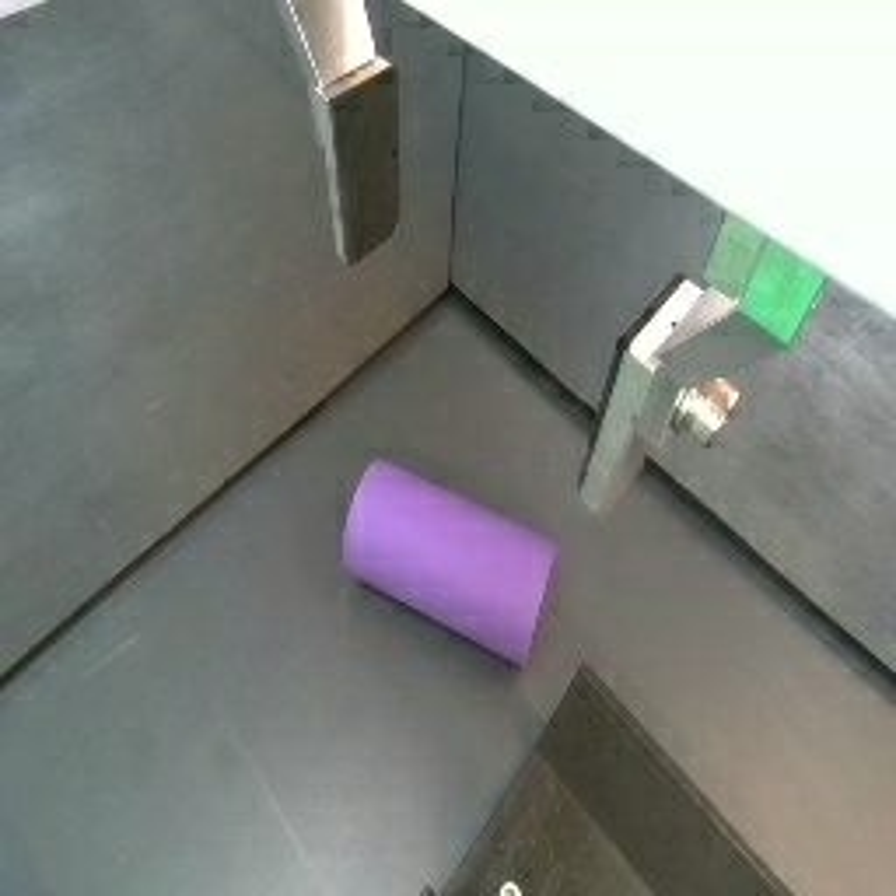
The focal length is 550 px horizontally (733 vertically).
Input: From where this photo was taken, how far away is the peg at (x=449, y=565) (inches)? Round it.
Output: Looks like 10 in.
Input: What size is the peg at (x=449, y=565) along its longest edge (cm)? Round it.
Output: Around 10 cm long.
